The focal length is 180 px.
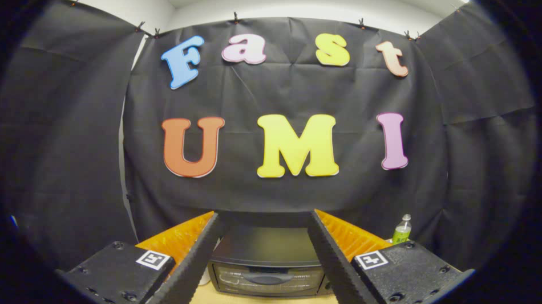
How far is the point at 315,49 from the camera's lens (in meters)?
0.802

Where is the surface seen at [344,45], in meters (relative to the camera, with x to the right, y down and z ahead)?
(0.426, -0.686, 0.803)

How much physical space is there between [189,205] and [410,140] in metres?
1.119

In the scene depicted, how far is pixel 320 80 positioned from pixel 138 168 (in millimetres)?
1011

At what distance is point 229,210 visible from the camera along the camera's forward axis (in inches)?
28.47

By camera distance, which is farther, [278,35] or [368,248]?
[278,35]

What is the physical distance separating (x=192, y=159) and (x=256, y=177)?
0.291m

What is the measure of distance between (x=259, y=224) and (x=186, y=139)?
0.527 meters

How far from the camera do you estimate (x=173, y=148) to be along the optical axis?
2.438 ft

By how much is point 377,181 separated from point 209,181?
2.441ft

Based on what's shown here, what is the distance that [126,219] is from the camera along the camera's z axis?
2.214 feet

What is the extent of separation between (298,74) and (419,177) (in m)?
0.872

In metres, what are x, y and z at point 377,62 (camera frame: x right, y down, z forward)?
(0.609, -0.566, 0.785)

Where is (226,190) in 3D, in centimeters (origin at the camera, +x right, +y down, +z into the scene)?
(-18.3, 18.8, 73.4)

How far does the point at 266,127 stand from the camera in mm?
774

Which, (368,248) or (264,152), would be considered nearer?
(368,248)

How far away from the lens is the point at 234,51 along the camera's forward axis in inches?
31.34

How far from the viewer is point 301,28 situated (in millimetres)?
811

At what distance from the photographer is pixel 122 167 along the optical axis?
2.395 feet

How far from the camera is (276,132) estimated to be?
30.40 inches
